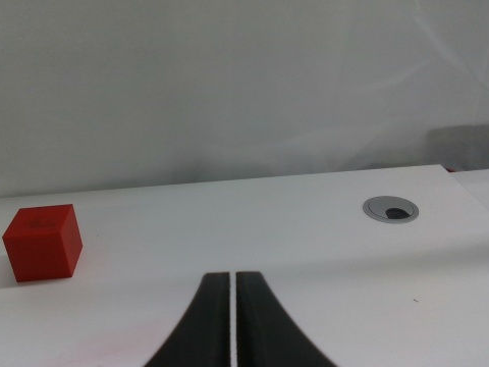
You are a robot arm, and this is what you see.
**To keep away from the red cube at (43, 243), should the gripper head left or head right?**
right

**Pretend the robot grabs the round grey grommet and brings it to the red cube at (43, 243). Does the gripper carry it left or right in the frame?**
left

